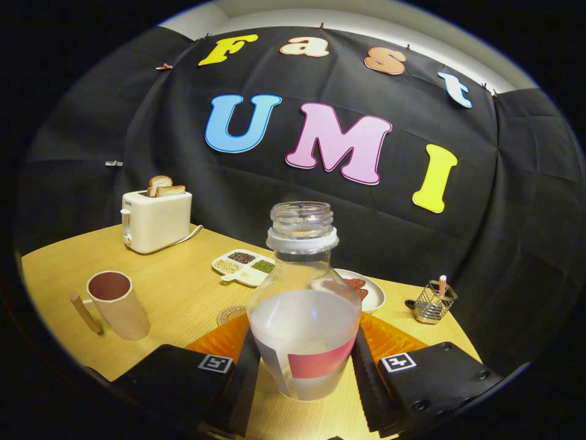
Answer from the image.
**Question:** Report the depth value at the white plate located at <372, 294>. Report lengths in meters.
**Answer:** ~0.413 m

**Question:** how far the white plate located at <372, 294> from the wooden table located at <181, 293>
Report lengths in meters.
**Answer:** ~0.414 m

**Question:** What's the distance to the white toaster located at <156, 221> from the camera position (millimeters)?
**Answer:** ~429 mm

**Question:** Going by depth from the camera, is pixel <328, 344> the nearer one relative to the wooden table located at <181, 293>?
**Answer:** yep

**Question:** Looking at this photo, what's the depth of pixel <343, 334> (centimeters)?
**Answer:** ~8.0 cm

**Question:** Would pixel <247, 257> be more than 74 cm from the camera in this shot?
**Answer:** nope

